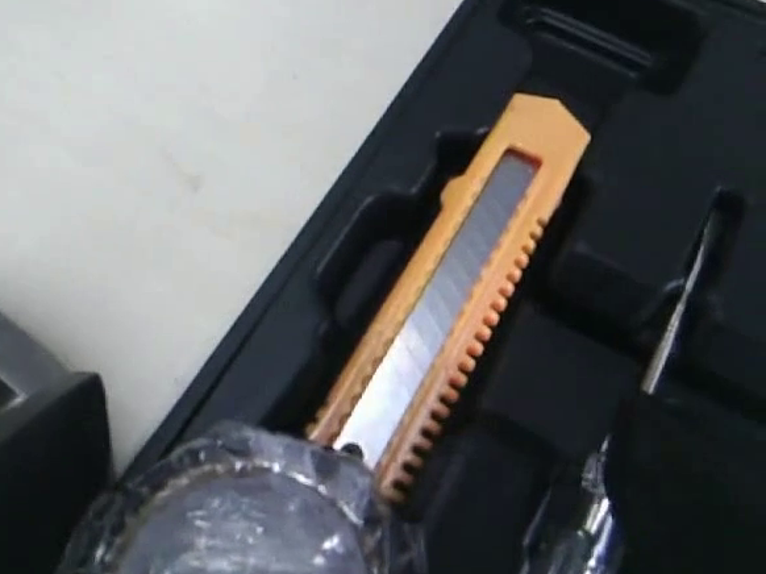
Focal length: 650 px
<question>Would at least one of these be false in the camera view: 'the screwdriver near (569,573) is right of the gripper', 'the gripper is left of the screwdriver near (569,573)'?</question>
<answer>no</answer>
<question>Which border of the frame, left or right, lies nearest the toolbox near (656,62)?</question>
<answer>right</answer>
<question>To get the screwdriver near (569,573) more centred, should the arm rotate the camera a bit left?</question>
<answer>no</answer>
